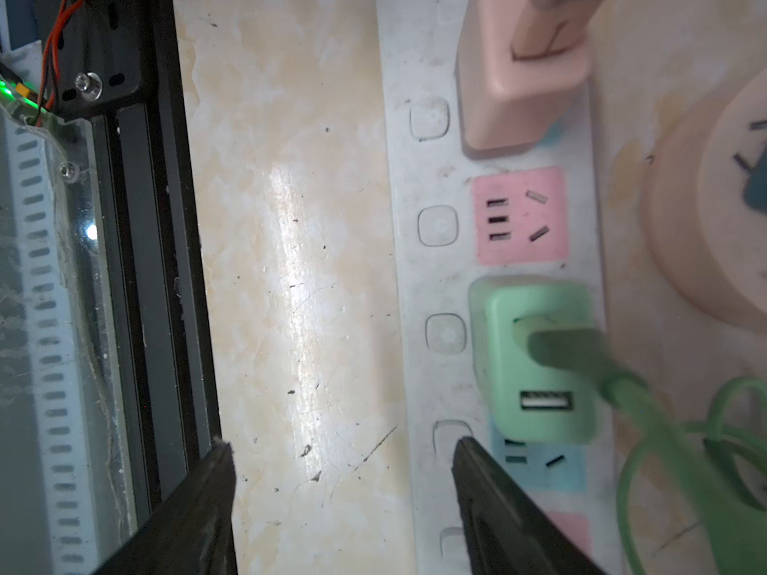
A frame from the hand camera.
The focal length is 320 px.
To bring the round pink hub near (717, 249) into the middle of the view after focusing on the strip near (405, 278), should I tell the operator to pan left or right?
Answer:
Right.
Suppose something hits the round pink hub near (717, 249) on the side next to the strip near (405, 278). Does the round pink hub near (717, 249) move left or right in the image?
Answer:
Right.
